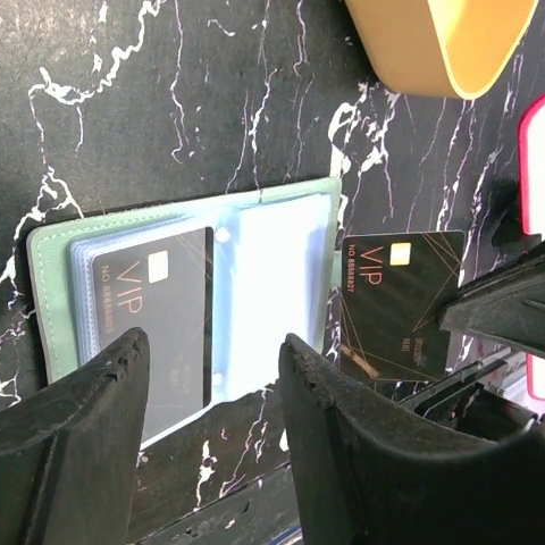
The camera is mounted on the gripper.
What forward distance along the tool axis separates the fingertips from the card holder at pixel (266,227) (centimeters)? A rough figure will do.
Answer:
7
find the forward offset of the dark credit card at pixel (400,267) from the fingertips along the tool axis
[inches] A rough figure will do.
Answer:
3
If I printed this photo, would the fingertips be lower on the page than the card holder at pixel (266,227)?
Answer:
yes
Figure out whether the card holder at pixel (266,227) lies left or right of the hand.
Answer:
right
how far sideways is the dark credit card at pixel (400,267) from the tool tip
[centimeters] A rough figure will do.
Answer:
right by 9
